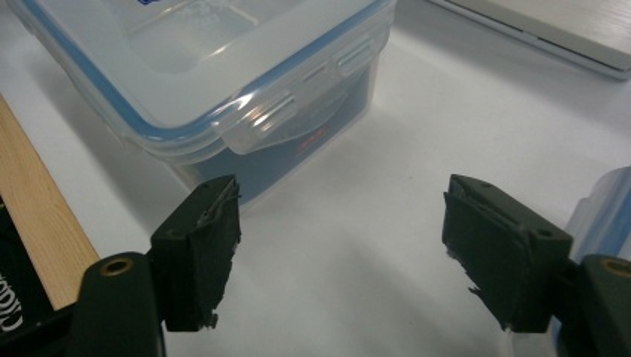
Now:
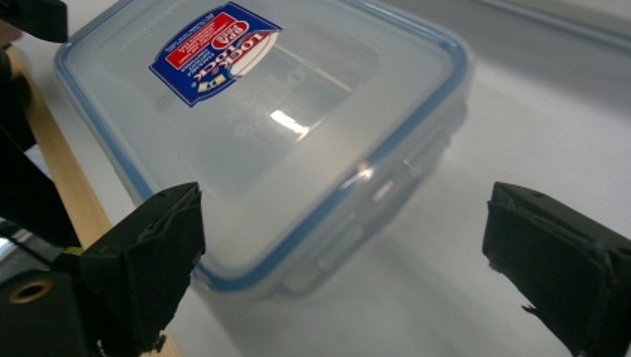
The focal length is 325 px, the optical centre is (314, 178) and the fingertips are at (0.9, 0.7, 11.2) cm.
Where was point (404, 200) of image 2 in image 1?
[335, 125]
